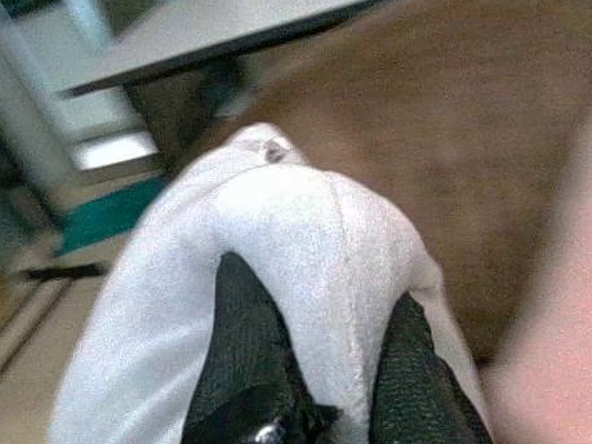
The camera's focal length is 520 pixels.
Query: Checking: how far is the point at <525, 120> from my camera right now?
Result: 0.457 m.
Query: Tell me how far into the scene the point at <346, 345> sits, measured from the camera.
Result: 0.064 m.
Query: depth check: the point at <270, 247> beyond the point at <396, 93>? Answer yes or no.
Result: No.
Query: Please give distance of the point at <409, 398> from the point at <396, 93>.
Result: 0.437 m.
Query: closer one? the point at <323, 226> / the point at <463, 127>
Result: The point at <323, 226>.
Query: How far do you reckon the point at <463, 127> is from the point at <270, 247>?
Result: 0.424 m.
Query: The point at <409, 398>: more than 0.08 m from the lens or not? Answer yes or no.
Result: No.
